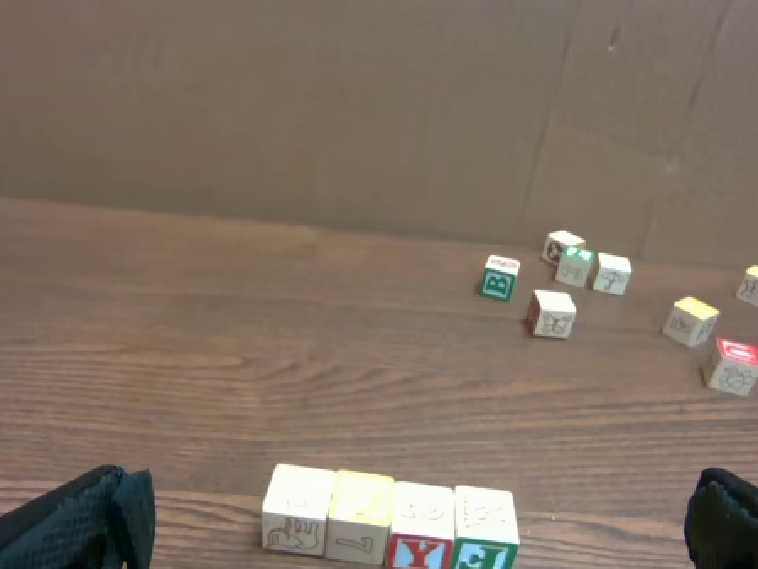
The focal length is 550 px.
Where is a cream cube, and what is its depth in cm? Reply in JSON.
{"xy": [301, 487], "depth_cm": 26.6}
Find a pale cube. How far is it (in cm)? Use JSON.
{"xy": [552, 311], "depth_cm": 45.3}
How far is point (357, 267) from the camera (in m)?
0.54
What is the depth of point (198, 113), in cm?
57.4
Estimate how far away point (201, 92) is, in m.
0.56
